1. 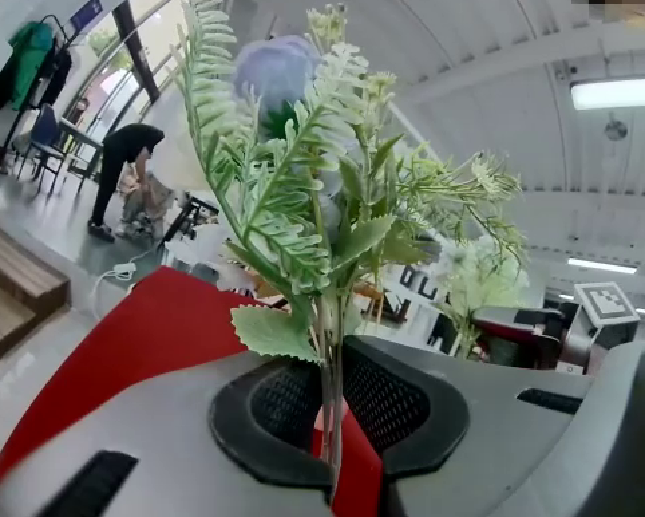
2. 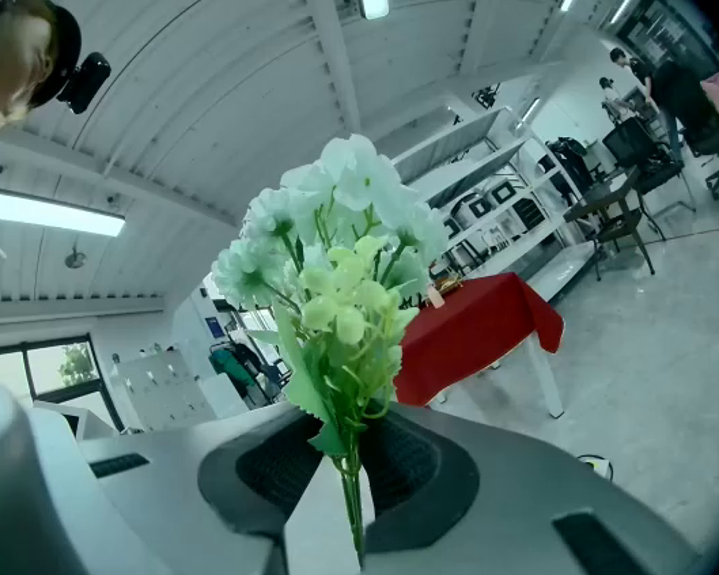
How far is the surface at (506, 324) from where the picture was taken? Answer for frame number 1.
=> 16.6 cm.
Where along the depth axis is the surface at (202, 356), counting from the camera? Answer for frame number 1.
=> 28.6 cm.
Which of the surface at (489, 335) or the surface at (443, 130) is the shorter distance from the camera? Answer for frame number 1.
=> The surface at (489, 335).
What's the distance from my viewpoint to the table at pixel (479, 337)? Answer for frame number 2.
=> 72.3 cm.
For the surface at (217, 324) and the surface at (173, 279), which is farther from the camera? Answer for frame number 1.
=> The surface at (173, 279).
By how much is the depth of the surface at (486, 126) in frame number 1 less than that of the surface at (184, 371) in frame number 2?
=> 57.2 cm.
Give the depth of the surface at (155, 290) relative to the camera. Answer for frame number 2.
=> 231.4 cm.
